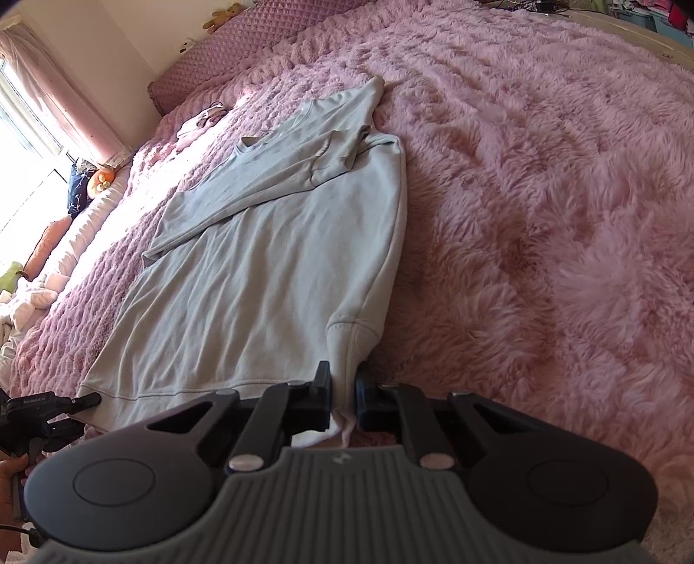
- The sweatshirt located at (x=269, y=268) from the spot at (x=168, y=115), distance (cm)? No need to be exact.
- approximately 206 centimetres
- Judging from the image, how far is the spot at (x=405, y=297) from the spot at (x=594, y=166) (cm)? No need to be exact.
- approximately 17 centimetres
- Pick the farther one: the sweatshirt located at (x=269, y=268) or the spot at (x=168, y=115).
- the spot at (x=168, y=115)
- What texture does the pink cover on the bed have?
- Fluffy and tufted
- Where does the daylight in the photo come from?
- Daylight comes in through the window on the left.
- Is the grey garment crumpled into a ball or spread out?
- It is spread out on the bed, with a sleeve laid across it.
